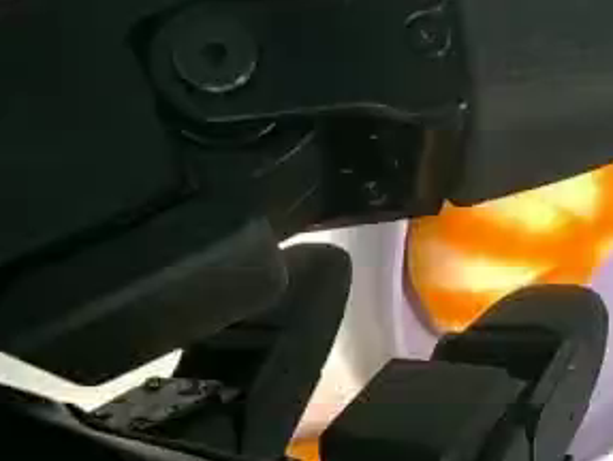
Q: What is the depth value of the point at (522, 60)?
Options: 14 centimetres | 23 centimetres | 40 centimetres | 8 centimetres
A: 8 centimetres
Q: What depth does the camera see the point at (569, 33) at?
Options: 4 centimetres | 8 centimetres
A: 8 centimetres
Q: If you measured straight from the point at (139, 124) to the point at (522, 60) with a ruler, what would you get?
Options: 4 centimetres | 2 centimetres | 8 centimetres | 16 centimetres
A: 4 centimetres
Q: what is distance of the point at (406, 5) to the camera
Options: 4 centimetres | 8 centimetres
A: 8 centimetres
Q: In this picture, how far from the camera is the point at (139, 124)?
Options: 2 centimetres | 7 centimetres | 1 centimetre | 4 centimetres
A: 7 centimetres
